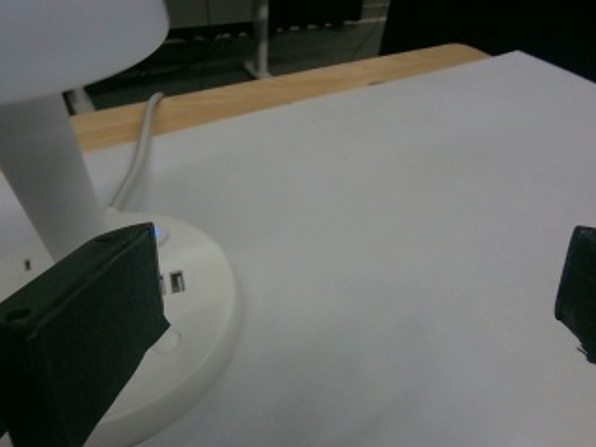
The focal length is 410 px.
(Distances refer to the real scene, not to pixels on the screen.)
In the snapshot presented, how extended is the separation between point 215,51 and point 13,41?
7.032 feet

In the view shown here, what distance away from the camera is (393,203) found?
293 mm

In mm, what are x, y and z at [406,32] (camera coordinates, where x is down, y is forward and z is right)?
(-613, 1276, 350)

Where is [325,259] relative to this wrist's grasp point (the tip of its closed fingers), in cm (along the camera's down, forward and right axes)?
(1.5, 13.6, 0.1)

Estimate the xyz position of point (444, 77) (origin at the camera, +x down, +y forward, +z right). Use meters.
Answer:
(-0.173, 0.469, 0.173)

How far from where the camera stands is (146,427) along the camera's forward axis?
0.16 metres

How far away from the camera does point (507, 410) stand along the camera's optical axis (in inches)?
7.33

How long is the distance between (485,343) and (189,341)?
0.15m

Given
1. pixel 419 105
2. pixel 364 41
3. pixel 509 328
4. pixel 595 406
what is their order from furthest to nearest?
1. pixel 364 41
2. pixel 419 105
3. pixel 509 328
4. pixel 595 406

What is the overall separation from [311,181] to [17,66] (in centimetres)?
23.1

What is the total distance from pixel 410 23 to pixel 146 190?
1236 millimetres

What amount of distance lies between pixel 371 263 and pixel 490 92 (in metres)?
0.32

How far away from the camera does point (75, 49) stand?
8.8 centimetres

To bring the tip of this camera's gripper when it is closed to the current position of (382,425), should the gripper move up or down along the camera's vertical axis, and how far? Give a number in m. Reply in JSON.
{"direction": "down", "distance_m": 0.083}

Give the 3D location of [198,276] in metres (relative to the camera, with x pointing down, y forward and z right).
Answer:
(0.025, 0.196, -0.047)

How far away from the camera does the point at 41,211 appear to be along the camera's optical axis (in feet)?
0.45

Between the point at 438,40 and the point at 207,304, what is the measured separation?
4.010ft

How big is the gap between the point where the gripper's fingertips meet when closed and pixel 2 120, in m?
0.10

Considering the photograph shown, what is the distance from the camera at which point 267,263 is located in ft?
0.80

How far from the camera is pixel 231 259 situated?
0.799 feet

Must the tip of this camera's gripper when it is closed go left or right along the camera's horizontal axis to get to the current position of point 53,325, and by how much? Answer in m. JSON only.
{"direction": "left", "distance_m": 0.052}

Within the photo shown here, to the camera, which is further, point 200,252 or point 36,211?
point 200,252

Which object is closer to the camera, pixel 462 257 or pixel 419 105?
pixel 462 257

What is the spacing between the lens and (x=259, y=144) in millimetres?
337

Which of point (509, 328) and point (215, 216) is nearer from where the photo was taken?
point (509, 328)

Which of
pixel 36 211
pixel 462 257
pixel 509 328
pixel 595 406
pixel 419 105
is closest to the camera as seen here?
pixel 36 211

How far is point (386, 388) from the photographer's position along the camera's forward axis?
0.19 m
